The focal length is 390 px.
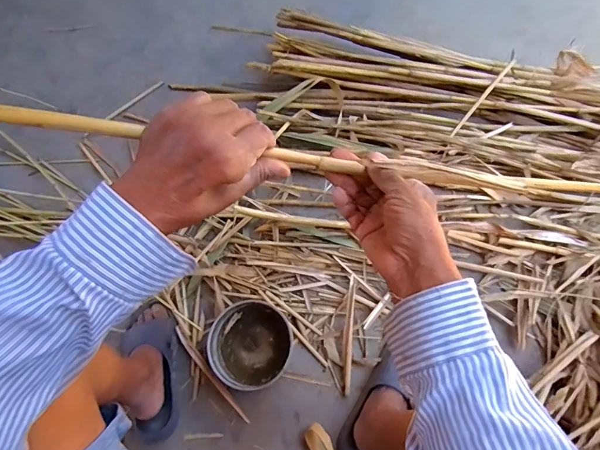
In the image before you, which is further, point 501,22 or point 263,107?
point 501,22

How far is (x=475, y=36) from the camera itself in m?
1.044

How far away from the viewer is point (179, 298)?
833 mm

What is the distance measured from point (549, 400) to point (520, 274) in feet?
0.797

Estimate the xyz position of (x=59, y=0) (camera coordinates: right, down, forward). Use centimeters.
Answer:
(-67.6, -63.3, 109.0)

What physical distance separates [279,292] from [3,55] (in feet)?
3.310

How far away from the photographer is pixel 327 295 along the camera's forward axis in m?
0.818

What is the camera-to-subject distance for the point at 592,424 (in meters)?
0.657

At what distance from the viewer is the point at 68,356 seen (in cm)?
29.9

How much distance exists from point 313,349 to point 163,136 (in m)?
0.609

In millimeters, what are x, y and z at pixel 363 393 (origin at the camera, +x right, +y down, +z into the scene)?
(123, 328, 752)

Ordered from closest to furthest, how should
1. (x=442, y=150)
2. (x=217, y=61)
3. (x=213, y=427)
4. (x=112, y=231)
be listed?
(x=112, y=231), (x=213, y=427), (x=442, y=150), (x=217, y=61)

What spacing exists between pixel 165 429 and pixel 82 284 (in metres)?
0.550

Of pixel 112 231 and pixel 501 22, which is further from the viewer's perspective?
pixel 501 22

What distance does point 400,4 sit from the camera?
42.02 inches

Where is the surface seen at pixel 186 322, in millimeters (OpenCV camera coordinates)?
(-242, 208, 830)

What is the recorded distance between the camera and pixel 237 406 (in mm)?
772

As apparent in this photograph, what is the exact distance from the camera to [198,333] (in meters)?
0.818

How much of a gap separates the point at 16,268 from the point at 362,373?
64.9 centimetres

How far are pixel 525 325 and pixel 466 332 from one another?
58.7 cm

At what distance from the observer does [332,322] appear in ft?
2.637

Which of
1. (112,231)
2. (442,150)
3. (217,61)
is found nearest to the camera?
(112,231)
